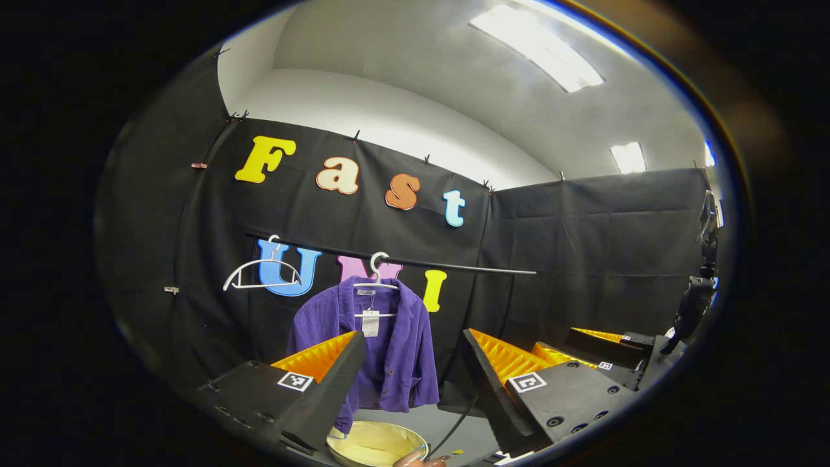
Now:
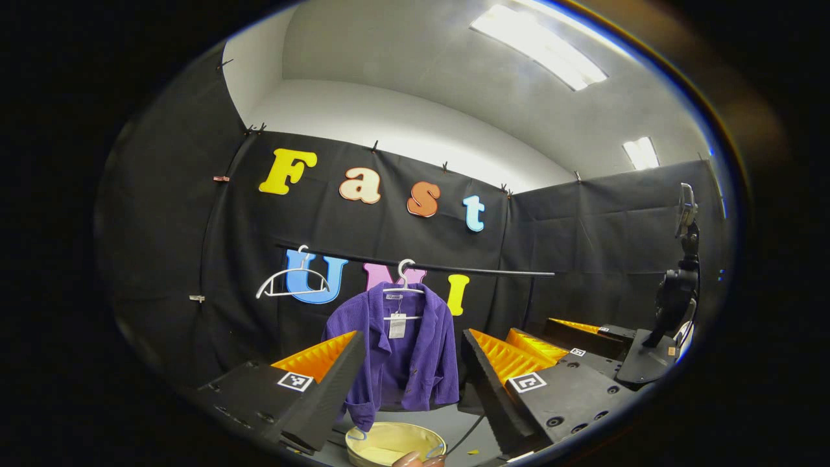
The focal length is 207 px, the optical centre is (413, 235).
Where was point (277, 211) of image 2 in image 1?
[252, 199]
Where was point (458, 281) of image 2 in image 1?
[435, 277]
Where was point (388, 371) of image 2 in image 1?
[362, 372]
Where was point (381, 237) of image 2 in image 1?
[357, 229]
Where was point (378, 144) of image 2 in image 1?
[359, 134]
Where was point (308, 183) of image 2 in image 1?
[285, 171]
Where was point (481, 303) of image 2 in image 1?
[459, 301]
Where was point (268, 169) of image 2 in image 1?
[245, 157]
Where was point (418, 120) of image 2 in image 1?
[403, 113]
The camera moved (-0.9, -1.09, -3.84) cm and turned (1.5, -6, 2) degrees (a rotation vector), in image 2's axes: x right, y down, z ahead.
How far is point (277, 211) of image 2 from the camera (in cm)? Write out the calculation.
In image 1: (252, 199)
Lens distortion: too large to triangulate
Estimated depth: about 93.4 cm
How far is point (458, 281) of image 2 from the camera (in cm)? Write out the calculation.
In image 1: (435, 277)
Lens distortion: too large to triangulate
Estimated depth: about 127.4 cm
